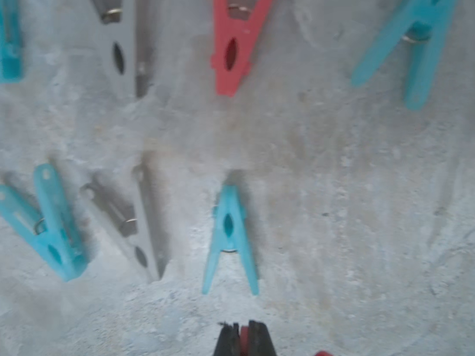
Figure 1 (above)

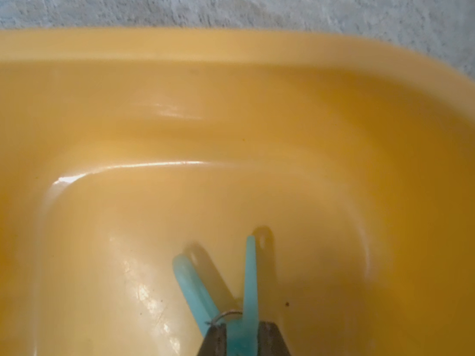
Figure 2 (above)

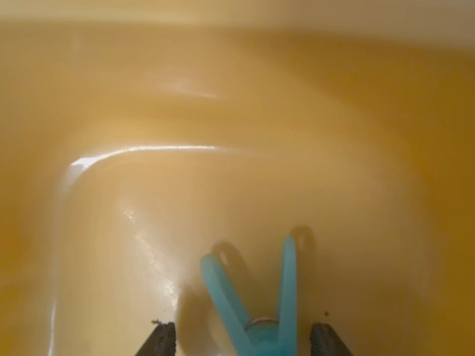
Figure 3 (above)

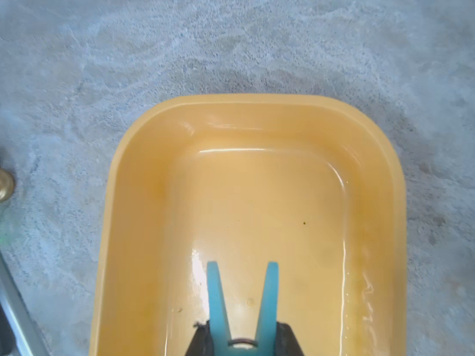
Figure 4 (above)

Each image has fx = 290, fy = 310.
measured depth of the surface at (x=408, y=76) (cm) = 21.4
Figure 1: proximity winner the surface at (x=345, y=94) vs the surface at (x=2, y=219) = surface at (x=345, y=94)
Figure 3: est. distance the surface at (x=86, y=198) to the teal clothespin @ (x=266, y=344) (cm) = 8.0
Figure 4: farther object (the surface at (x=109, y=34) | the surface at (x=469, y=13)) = surface at (x=109, y=34)
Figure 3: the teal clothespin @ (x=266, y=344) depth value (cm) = 9.6
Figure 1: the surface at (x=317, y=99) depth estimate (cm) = 13.0
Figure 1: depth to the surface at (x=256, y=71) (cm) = 12.7
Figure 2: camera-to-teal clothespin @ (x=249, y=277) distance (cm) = 10.8
